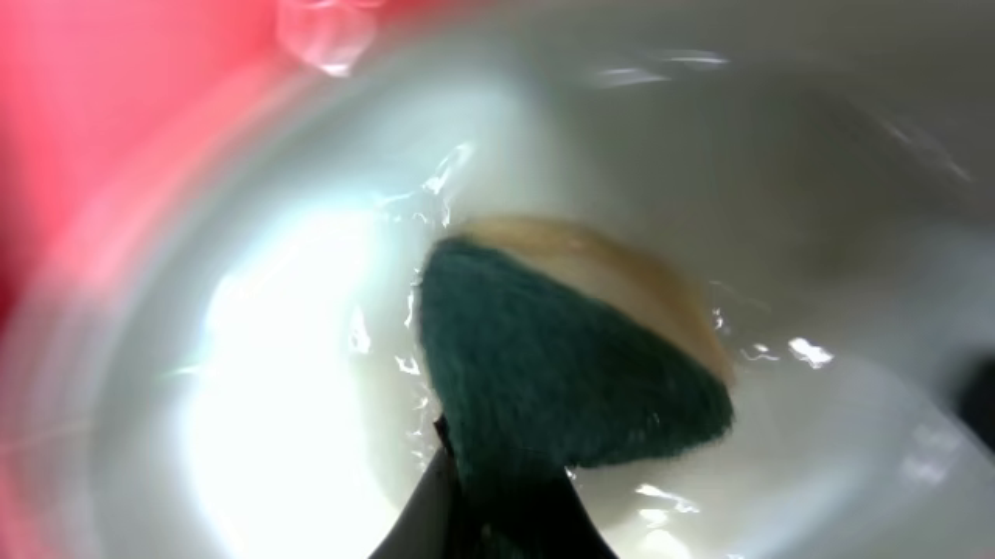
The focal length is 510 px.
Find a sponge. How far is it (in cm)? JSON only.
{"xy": [576, 365], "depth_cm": 7.9}
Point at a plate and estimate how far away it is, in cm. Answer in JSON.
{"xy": [266, 406], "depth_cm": 8.5}
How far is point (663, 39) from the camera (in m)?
0.070
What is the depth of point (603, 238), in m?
0.082
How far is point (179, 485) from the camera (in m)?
0.087
